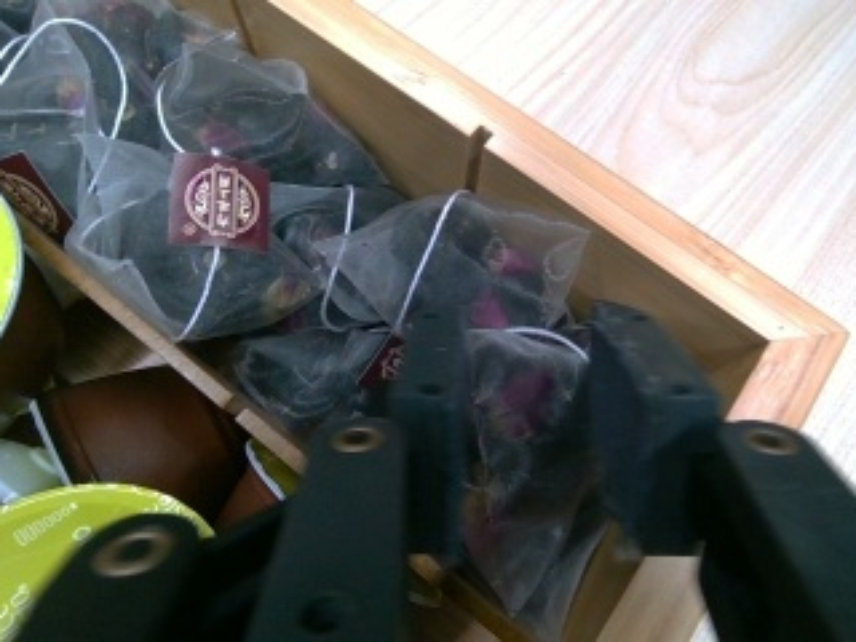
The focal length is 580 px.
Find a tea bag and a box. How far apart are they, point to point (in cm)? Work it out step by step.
Tea bag: pixel (218, 290), depth ≈ 12.1 cm
Box: pixel (448, 140), depth ≈ 12.3 cm
Gap across the image ≈ 5.8 cm
Depth gap = 12.3 - 12.1 = 0.2 cm
Total distance = sqrt(gap across the image^2 + depth gap^2) = sqrt(5.8^2 + 0.2^2) = 5.8 cm
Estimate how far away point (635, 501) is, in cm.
7.8
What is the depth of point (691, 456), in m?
0.074
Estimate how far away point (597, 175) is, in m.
0.116
